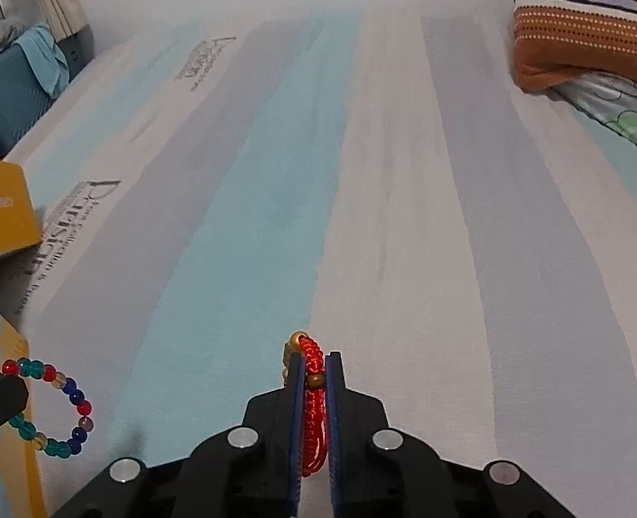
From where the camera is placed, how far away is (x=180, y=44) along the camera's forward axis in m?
0.861

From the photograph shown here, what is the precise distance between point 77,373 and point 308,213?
0.290 metres

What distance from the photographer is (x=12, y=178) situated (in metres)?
0.368

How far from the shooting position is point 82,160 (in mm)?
572

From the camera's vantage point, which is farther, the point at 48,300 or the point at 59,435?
the point at 48,300

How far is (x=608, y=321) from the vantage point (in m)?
0.274

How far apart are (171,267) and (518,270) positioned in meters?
0.348

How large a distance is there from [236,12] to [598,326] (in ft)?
3.674

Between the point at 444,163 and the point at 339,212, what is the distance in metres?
0.169

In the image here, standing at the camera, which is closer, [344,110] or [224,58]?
[344,110]

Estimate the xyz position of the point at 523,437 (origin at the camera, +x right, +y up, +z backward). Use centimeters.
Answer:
(15.0, -12.9, -22.2)

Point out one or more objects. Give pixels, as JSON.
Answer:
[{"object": "gold tube bead", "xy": [315, 379]}]

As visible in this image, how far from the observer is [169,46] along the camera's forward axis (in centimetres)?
86.8

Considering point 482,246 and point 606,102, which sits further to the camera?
point 606,102

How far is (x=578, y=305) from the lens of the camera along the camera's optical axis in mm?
291

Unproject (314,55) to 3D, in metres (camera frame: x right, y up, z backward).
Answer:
(-0.008, 0.440, -0.732)

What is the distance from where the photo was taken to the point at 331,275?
34.4 cm

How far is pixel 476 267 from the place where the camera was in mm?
335
